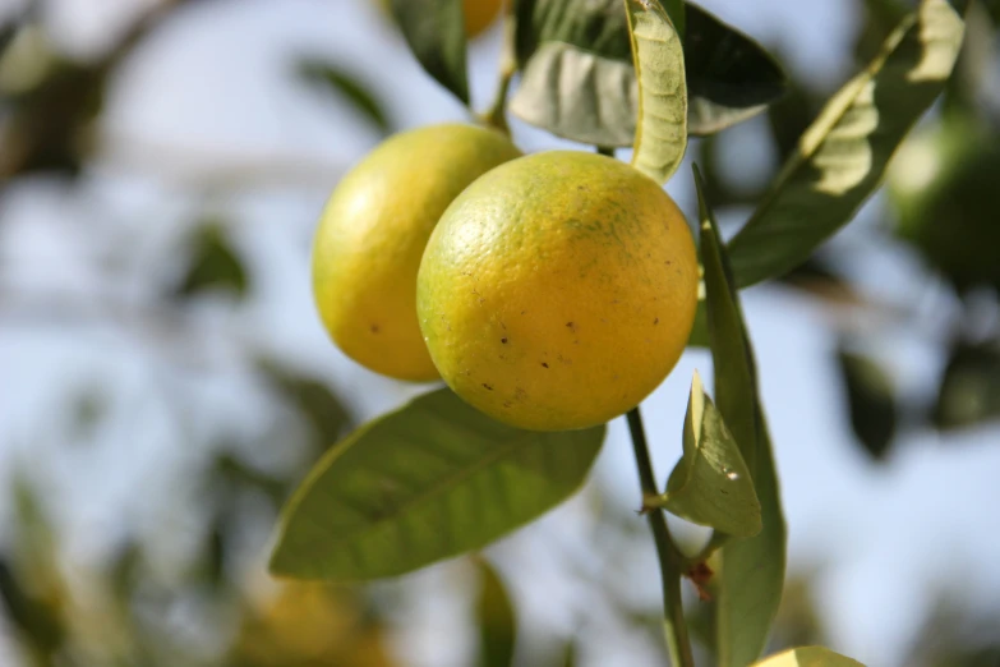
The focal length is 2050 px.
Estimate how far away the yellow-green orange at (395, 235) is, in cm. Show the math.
Endpoints: (466, 123), (374, 372)
True size: about 5.6 cm
Size in the image = sqrt((466 - 374)^2 + (372 - 123)^2) = 265 px
Distance from the camera = focal length * true size / size in the image = 2050 * 5.6 / 265 = 43.3 cm
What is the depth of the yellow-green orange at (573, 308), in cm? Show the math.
Endpoints: (415, 290), (698, 290)
True size: about 5.4 cm
Size in the image = 698 - 415 = 283 px
Distance from the camera = focal length * true size / size in the image = 2050 * 5.4 / 283 = 39.1 cm
